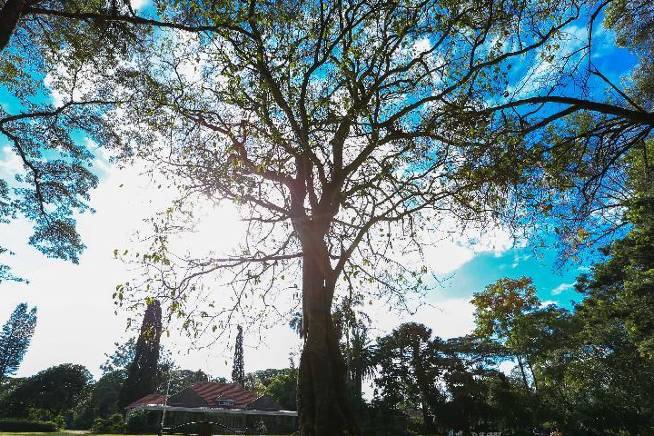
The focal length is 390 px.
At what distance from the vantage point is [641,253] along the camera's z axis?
18.0m

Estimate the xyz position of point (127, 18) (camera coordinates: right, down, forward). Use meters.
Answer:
(-4.07, -4.03, 7.98)

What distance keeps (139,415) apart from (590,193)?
36155mm

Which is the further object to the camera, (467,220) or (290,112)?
(467,220)

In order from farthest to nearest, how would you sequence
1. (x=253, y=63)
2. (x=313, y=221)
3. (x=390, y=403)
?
1. (x=390, y=403)
2. (x=313, y=221)
3. (x=253, y=63)

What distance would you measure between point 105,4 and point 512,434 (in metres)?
48.9

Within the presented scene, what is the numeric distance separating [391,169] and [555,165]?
8.97 ft

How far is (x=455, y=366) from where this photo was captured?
140 ft

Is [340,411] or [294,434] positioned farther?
[294,434]

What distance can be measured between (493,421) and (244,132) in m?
44.6

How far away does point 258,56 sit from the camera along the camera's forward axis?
6066 mm

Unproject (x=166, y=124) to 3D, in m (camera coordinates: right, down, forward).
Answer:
(-3.48, -2.00, 8.40)

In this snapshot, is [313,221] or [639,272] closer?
[313,221]

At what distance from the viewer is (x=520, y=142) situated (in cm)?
607

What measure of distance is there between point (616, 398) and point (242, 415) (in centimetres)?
3302

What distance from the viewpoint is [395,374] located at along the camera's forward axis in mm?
42952

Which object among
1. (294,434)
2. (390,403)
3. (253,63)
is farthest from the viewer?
(390,403)

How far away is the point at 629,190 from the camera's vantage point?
809 centimetres

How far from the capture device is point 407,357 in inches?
1746

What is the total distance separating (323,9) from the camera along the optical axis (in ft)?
21.2

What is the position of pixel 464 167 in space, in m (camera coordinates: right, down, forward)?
(2.22, -0.80, 6.49)

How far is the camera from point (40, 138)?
34.4 feet

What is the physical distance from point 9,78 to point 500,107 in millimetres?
11008
